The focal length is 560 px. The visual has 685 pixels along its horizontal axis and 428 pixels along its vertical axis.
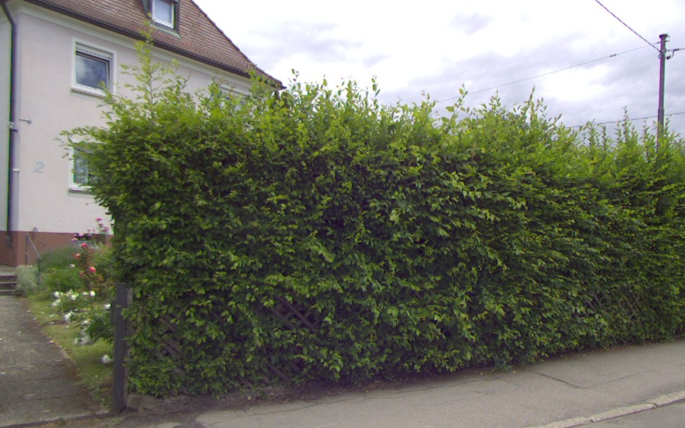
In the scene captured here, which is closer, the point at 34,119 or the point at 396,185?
the point at 396,185

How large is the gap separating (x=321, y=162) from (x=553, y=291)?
145 inches

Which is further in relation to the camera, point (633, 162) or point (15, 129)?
point (15, 129)

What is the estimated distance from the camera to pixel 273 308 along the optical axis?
18.7 ft

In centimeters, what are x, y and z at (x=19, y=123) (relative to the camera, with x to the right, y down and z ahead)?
(-879, -235, 1579)

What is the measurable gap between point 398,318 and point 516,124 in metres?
3.25

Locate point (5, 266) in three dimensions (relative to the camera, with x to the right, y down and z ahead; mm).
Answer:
(-8643, 1299, 14635)

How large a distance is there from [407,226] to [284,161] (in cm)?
163

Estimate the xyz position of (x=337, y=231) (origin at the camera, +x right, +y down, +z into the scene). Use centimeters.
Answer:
(-5, 19, 612)

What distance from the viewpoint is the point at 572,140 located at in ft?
28.9

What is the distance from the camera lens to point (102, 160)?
17.2 ft

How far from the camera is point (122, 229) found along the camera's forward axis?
17.0 feet

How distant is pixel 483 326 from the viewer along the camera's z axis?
6957 millimetres

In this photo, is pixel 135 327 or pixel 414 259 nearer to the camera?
pixel 135 327

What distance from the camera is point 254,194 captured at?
18.5 feet

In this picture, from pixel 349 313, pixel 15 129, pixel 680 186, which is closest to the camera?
pixel 349 313

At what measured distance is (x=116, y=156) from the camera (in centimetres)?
516

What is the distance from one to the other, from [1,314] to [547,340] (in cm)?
899

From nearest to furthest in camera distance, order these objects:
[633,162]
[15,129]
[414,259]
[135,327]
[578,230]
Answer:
[135,327] < [414,259] < [578,230] < [633,162] < [15,129]

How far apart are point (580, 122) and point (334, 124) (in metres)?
4.19

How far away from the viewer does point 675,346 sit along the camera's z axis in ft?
25.9

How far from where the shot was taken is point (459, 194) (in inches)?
265

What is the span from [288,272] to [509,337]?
322 centimetres
